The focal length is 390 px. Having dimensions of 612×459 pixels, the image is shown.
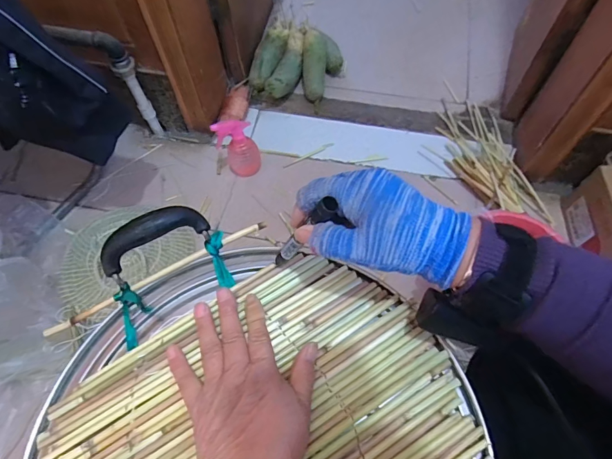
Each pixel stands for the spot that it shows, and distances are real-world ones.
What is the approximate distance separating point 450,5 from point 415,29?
162 millimetres

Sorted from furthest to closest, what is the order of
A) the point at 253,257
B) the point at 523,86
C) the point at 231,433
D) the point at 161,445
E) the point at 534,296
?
the point at 523,86 > the point at 253,257 > the point at 161,445 > the point at 231,433 > the point at 534,296

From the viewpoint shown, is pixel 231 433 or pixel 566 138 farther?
pixel 566 138

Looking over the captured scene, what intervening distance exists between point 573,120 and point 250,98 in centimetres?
79.2

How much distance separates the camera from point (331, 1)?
54.35 inches

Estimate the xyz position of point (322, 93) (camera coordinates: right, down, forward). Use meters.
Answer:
(0.047, -0.376, 1.079)

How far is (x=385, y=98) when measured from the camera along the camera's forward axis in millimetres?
1147

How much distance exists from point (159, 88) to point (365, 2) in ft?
2.799

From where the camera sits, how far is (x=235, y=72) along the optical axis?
1095mm

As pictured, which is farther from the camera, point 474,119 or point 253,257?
point 474,119

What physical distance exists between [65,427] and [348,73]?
1118mm

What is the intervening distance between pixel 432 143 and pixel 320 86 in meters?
0.342

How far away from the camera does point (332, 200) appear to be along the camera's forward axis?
289mm

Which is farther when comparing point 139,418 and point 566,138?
point 566,138

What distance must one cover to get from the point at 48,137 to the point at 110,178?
0.362m

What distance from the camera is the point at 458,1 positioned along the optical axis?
1354mm

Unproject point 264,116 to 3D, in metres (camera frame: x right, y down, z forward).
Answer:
(-0.114, -0.313, 1.080)

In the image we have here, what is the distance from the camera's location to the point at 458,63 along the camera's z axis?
119.0 centimetres

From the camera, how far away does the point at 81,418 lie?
32.6 cm

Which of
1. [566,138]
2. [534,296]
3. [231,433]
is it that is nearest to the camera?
[534,296]

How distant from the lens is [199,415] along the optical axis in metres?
0.304

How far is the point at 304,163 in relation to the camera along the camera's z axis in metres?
1.019

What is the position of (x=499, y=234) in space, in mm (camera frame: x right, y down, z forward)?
(136, 4, 274)
